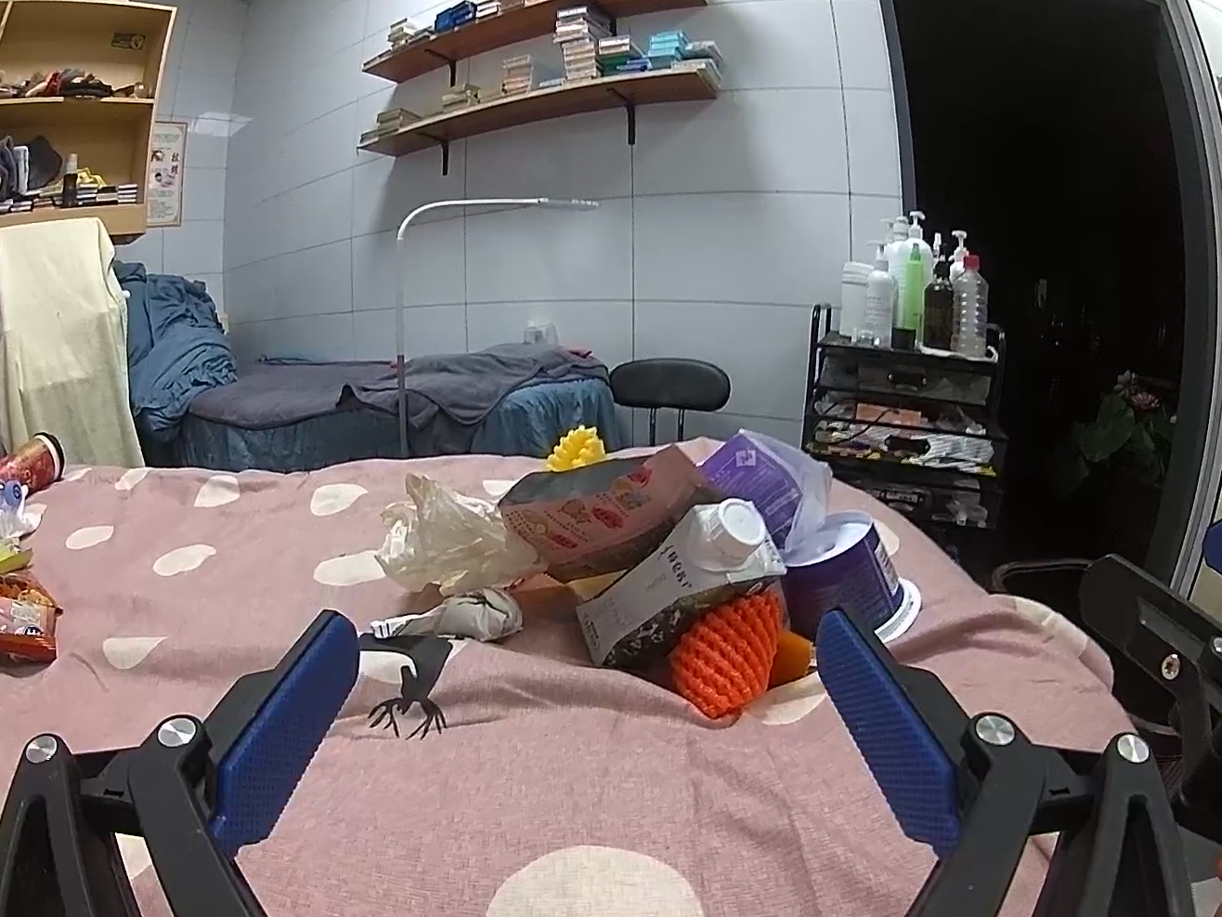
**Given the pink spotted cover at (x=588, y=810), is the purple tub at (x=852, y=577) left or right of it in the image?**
right

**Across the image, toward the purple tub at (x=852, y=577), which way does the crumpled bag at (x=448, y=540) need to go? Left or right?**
right

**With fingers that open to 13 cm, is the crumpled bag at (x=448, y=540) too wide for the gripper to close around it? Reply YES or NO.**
NO

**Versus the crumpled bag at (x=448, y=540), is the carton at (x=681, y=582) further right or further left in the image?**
right

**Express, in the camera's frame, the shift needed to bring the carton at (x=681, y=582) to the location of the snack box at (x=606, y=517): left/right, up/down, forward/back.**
left: 3.7 cm; up: 3.1 cm; forward: 1.6 cm

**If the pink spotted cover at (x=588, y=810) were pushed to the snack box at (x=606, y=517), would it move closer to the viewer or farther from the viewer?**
farther

